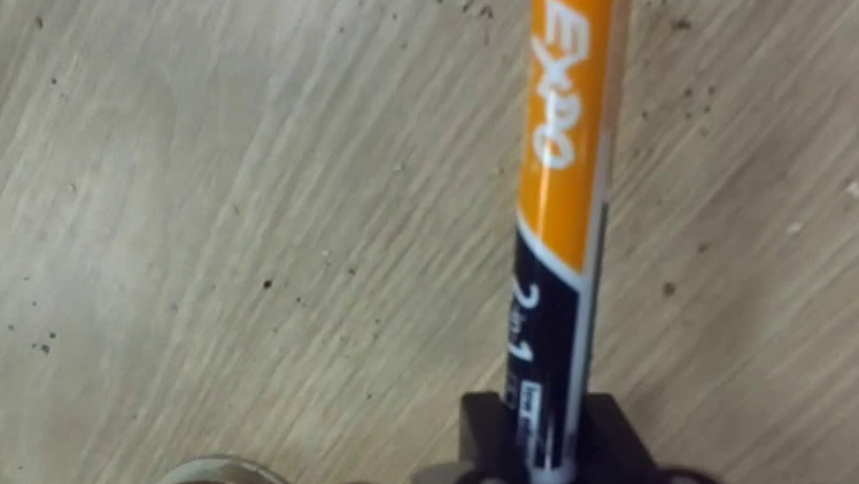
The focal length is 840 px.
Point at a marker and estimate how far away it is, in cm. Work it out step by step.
Position in the image: (573, 104)
Opposite edges: (517, 204), (605, 213)
Span in pixels = sqrt((605 - 517)^2 + (213 - 204)^2) = 88 px
Physical span ≈ 1.4 cm
Distance = focal length * physical span / span in pixels = 840 * 1.4 / 88 = 13.4 cm
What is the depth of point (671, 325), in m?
0.20
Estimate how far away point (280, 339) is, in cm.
24.5
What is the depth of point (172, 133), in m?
0.24
